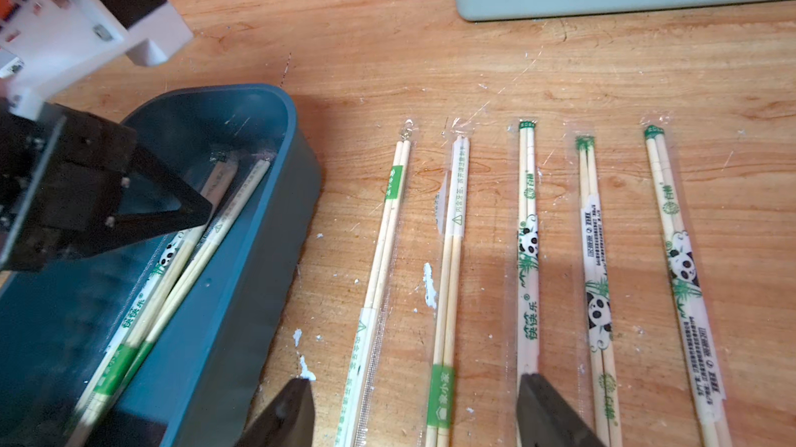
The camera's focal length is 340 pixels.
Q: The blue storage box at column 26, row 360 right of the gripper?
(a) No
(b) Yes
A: a
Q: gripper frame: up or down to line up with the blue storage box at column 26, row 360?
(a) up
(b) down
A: b
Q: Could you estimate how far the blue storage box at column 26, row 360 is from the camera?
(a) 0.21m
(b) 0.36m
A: a
